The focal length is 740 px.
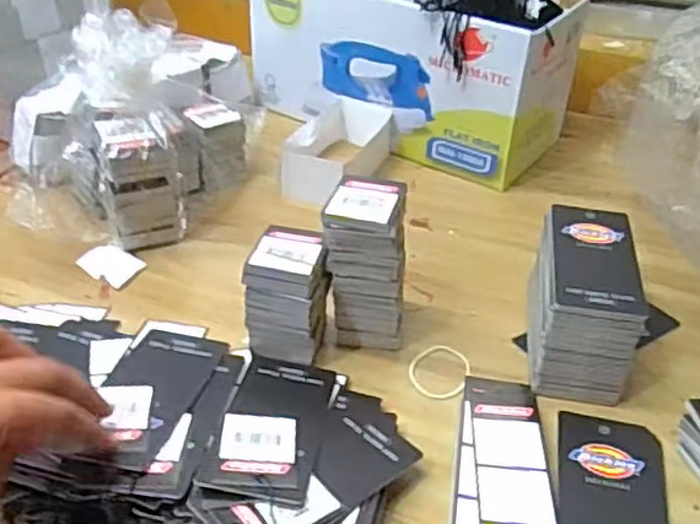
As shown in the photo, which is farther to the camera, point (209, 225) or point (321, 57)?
point (321, 57)

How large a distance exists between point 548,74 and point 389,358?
0.976 feet

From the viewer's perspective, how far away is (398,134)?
647mm

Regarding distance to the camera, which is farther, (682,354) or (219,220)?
(219,220)

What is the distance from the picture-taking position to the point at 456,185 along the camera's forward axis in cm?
62.9

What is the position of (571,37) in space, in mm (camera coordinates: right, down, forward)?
(185, -187, 615)

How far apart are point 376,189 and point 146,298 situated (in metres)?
0.173

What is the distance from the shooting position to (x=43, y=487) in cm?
34.2

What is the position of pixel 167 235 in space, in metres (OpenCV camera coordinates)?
(-0.130, -0.019, 0.536)

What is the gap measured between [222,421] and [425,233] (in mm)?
251

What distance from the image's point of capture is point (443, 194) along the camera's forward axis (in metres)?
0.617

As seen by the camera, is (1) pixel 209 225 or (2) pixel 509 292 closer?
(2) pixel 509 292

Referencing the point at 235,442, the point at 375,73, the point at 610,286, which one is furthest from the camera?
the point at 375,73

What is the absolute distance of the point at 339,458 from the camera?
0.358m

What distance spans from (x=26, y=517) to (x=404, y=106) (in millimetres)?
426

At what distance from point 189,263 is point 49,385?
8.54 inches

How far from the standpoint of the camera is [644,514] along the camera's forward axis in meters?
0.358

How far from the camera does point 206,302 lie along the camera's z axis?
1.588ft

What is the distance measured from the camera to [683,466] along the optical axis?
387 millimetres

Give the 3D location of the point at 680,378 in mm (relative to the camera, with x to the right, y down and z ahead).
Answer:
(200, 71, 444)

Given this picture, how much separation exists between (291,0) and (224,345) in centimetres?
36.1

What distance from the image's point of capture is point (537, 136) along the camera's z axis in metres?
0.639

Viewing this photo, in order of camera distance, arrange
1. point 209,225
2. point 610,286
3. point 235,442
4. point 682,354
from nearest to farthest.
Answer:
1. point 235,442
2. point 610,286
3. point 682,354
4. point 209,225
